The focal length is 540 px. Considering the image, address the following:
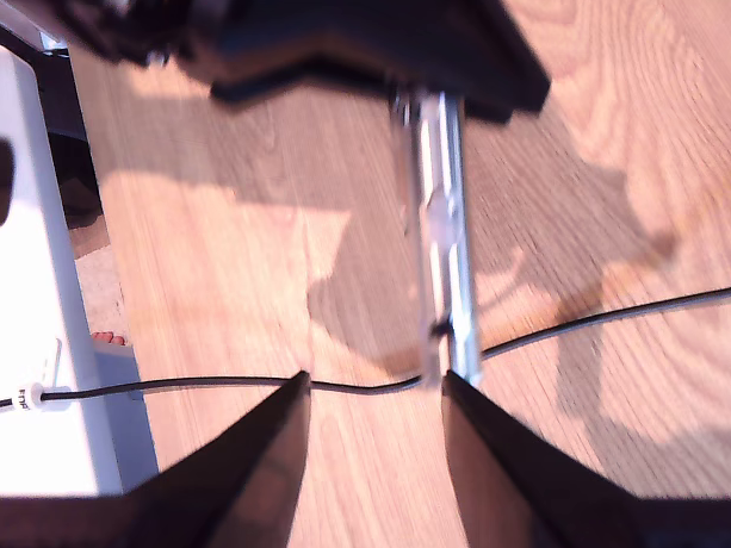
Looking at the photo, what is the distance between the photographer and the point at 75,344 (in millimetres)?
336

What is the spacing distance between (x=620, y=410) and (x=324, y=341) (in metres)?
0.15

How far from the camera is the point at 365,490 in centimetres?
26.9

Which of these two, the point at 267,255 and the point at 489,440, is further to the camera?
the point at 267,255

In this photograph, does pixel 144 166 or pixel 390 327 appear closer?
pixel 390 327

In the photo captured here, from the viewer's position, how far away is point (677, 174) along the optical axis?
0.852 feet

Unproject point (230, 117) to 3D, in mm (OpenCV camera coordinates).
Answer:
(-81, -95, 329)

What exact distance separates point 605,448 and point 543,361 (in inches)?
1.80

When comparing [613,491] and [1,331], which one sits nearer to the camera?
[613,491]

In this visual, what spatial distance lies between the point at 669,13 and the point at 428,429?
0.24 meters

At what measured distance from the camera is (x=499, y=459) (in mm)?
91

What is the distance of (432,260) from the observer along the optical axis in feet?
0.45

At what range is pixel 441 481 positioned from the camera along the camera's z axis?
0.856ft

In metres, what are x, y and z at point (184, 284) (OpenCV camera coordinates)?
(-0.105, 0.006, 0.317)

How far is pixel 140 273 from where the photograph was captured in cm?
32.6

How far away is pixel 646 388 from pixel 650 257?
2.40 inches

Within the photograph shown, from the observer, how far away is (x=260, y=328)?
0.983 ft

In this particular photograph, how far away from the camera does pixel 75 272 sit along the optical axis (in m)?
0.36

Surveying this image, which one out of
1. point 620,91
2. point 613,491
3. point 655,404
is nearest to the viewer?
point 613,491

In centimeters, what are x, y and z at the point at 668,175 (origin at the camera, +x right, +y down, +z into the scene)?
(14.5, -4.7, 26.1)

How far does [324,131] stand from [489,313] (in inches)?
5.47

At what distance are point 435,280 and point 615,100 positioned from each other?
7.70 inches

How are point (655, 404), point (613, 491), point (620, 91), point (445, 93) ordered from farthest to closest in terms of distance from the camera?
point (620, 91) > point (655, 404) > point (445, 93) > point (613, 491)
